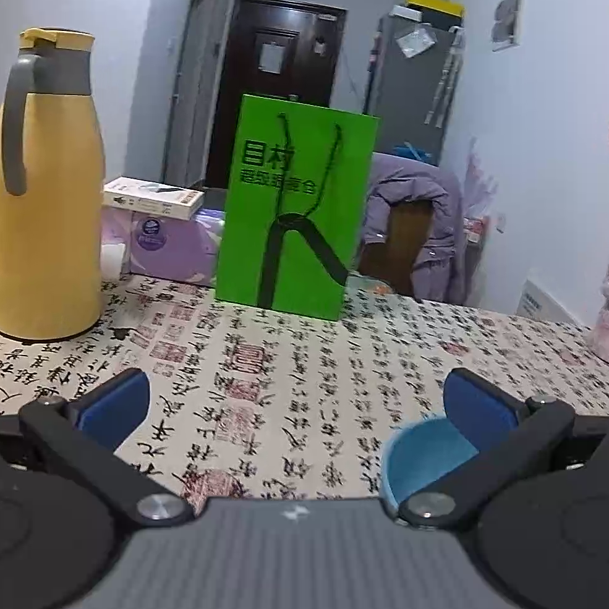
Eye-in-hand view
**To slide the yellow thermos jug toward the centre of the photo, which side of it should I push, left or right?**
left

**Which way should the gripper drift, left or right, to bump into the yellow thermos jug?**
left

